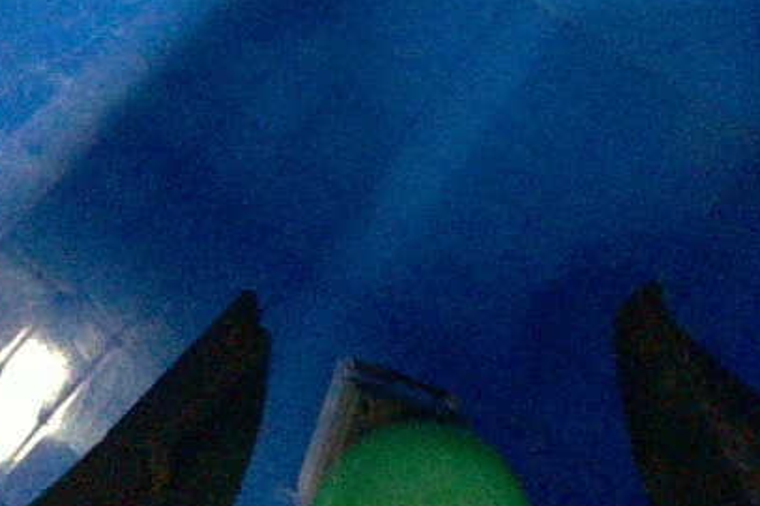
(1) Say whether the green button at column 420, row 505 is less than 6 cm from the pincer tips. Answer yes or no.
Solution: Yes
